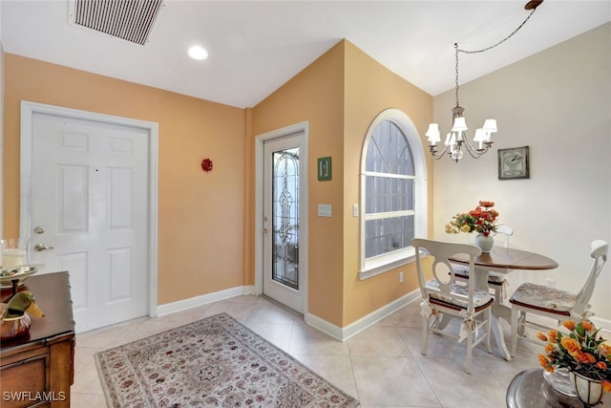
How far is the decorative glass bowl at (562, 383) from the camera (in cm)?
102.5
